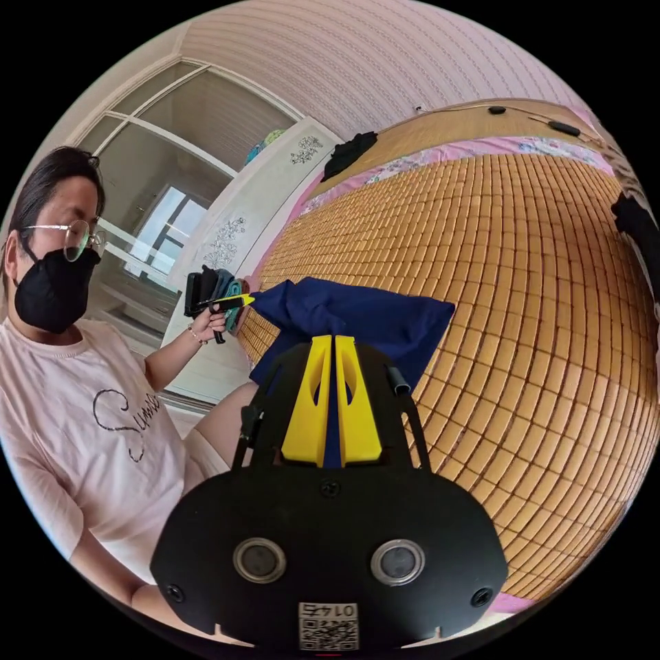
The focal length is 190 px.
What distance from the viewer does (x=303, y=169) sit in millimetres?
1224

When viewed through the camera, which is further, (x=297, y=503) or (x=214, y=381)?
(x=214, y=381)

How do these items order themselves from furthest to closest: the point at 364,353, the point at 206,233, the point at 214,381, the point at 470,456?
the point at 214,381, the point at 206,233, the point at 470,456, the point at 364,353

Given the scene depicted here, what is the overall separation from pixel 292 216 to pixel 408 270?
1.266m

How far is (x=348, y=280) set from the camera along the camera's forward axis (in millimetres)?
469

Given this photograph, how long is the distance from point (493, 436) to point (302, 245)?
90.0 centimetres

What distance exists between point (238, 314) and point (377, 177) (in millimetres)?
925

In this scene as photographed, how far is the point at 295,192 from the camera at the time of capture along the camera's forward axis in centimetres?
126.7

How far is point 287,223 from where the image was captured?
50.17 inches

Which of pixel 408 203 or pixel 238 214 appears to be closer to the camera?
pixel 408 203

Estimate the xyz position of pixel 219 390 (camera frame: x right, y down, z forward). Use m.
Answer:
(-1.006, 0.469, 1.533)

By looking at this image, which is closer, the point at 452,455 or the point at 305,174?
the point at 452,455

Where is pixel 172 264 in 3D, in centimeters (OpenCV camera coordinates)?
(-116.5, -53.7, 107.6)

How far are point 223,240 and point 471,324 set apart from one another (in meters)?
1.505

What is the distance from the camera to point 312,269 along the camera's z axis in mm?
631

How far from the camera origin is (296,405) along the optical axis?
74mm

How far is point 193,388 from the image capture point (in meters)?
1.416

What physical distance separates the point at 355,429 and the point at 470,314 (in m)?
0.262

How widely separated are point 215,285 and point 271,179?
1020 mm

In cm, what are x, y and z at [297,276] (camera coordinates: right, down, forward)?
(-13.0, -22.8, 69.8)

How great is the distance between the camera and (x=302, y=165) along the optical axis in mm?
1206

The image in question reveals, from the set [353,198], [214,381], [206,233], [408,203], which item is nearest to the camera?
[408,203]

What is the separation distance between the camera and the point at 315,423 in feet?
0.223
